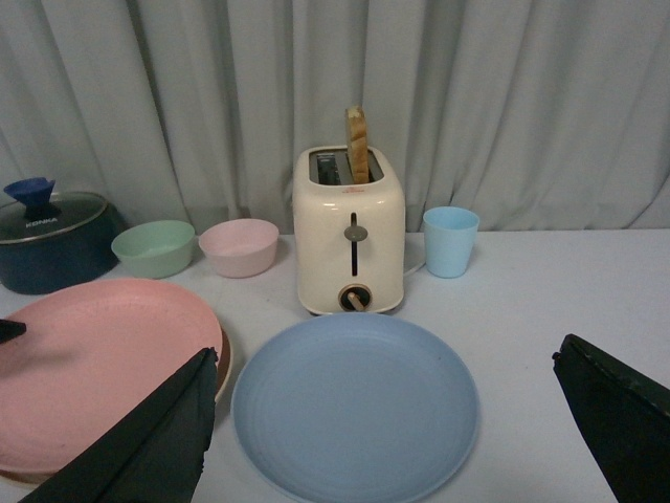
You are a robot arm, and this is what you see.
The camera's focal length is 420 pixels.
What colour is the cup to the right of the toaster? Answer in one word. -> Blue
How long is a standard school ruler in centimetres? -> A standard school ruler is about 30 centimetres long.
Is the spot at [485, 452] nearer the camera than the spot at [555, 57], or is it the reverse? Use a full sentence. -> Looking at the spot at [485, 452] and the spot at [555, 57], the camera sits closer to the spot at [485, 452].
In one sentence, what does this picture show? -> It shows a toaster with bread in it on a white table, surrounded by plates, bowls, a cup and a lidded pot.
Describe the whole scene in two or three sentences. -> A white table in front of a pale curtain holds a cream toaster with a slice of bread sticking out of it. Around it are a dark pot with a lid, two small bowls, a cup and two large plates, one pink and one blue. Dark gripper fingers reach in from both sides.
Between the blue plate at pixel [357, 409] and the spot at [520, 128], how much farther out is the latter? Use a full sentence. -> Relative to the camera, the spot at [520, 128] is deeper than the blue plate at pixel [357, 409] by 20.5 cm.
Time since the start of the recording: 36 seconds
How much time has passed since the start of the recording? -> 36 seconds have passed since the start of the recording.
the pink plate at pixel [99, 366] or the spot at [638, 92] nearer to camera
Use a full sentence. -> Between the pink plate at pixel [99, 366] and the spot at [638, 92], the one that comes first in depth is the pink plate at pixel [99, 366].
